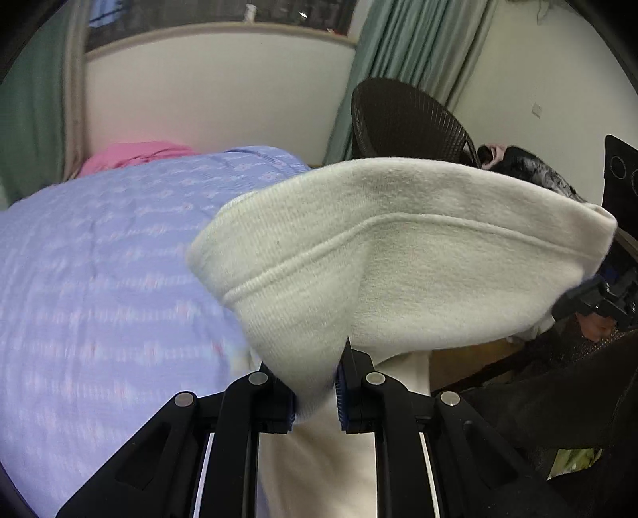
Comparing the surface at (374, 83) with the surface at (182, 162), the object at greater depth is the surface at (374, 83).
Of the surface at (302, 234) and the surface at (190, 389), the more distant from the viewpoint is the surface at (190, 389).
The photo places the surface at (469, 246) at a depth of 106mm.
